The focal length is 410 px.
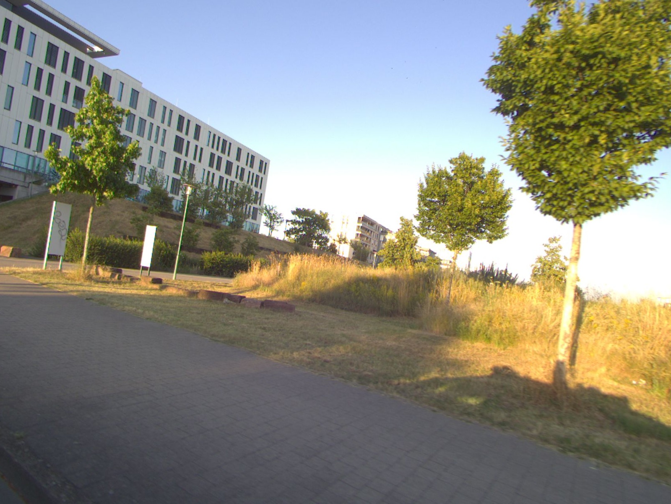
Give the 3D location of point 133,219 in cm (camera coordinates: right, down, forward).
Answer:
(-1490, -232, 3048)

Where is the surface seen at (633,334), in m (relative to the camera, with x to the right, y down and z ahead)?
(6.04, 1.62, 8.42)

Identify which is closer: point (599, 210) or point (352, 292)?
point (599, 210)

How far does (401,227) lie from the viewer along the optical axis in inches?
1337

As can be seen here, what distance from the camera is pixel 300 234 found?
6678 cm

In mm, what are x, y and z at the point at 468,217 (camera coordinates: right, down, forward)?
(4349, -1079, 13641)

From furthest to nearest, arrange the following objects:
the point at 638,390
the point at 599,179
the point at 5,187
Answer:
the point at 5,187 > the point at 638,390 > the point at 599,179

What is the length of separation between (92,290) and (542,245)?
32843 millimetres

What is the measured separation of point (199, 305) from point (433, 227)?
8.78 meters

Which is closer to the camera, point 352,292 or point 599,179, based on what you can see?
point 599,179

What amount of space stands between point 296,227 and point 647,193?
249 ft

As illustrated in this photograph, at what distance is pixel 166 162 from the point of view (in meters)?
69.6

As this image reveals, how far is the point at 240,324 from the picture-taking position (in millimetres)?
8480

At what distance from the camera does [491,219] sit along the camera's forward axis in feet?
44.7

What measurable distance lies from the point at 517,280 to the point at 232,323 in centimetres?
1655

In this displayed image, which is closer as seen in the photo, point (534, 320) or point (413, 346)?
point (413, 346)

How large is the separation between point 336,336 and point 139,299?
5.12 metres

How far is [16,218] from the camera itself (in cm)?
3267

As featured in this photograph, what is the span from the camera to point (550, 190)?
17.7ft

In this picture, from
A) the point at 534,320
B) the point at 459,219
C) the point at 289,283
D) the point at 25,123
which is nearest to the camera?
the point at 534,320

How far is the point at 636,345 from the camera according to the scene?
323 inches

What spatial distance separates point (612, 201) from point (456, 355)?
3.64 metres

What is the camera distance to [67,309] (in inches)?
291
